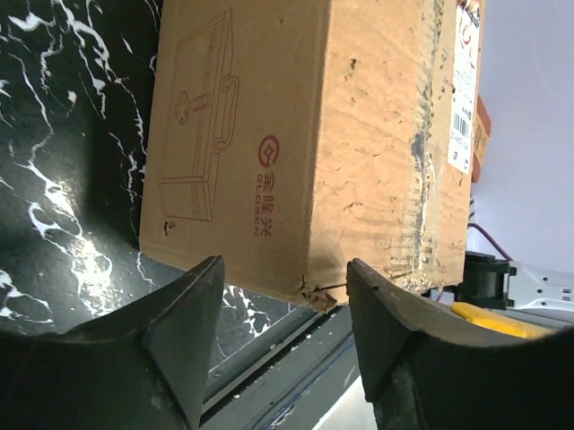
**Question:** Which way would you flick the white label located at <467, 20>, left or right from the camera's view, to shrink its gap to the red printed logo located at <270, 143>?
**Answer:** left

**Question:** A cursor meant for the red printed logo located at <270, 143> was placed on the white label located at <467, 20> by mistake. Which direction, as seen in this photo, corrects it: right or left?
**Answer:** left

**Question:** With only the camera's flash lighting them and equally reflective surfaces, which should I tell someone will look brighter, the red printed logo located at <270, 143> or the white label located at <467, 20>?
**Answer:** the red printed logo

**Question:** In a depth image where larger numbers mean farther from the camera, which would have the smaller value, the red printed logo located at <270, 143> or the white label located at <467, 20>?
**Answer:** the red printed logo

